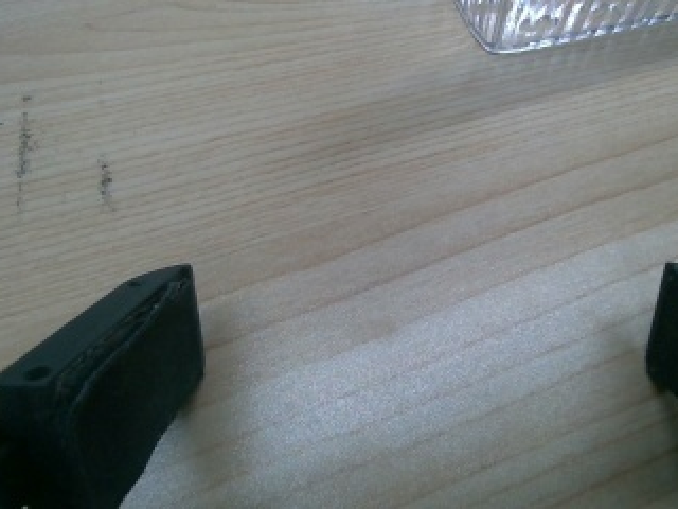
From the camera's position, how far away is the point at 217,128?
0.13 m

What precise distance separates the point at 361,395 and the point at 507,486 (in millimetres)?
35

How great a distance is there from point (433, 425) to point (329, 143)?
0.08 m

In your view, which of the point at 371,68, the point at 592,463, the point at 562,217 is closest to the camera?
the point at 592,463

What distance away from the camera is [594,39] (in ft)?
0.46

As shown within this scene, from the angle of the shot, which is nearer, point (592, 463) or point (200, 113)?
point (592, 463)

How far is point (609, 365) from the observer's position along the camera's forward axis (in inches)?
3.95

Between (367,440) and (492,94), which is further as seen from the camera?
(492,94)

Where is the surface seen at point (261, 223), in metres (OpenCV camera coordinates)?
(-0.020, -0.008, 0.120)

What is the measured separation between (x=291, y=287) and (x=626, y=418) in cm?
8.1

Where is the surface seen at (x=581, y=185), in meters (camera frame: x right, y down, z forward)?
(0.066, -0.019, 0.120)

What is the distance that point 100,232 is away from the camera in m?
0.12

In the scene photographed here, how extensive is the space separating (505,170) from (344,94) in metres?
0.05

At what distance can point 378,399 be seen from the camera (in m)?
0.10

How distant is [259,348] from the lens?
107 mm

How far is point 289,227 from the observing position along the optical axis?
119mm

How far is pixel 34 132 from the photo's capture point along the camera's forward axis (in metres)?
0.14
